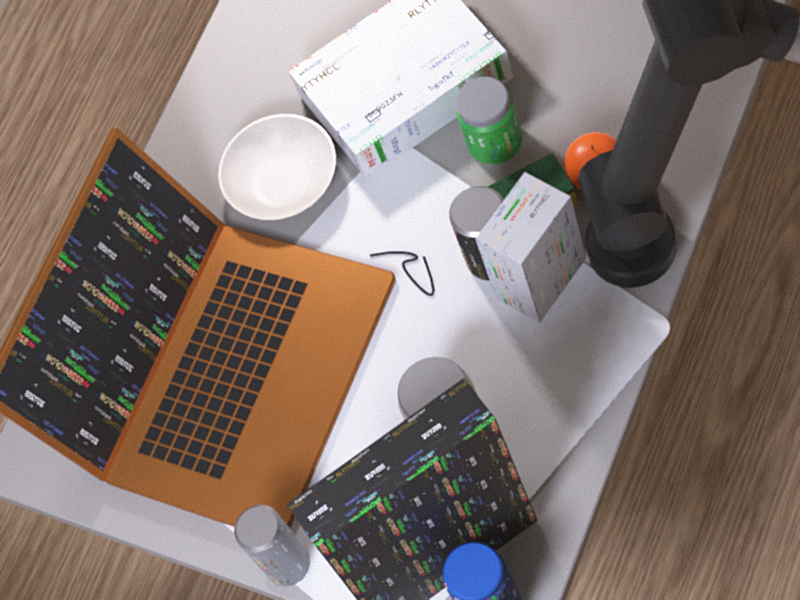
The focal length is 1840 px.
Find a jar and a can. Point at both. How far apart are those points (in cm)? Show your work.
Jar: at (488, 120), depth ≈ 216.2 cm
Can: at (272, 545), depth ≈ 195.2 cm
Gap in the image plane ≈ 53.0 cm
Depth gap = 216.2 − 195.2 = 21.0 cm
Straight-line distance = √(gap in the image plane² + depth gap²) = √(53.0² + 21.0²) = 57.0 cm
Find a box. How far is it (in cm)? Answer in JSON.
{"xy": [532, 247], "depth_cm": 201.4}
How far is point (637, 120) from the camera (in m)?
1.895
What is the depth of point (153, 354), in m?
2.200
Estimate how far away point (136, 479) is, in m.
2.150
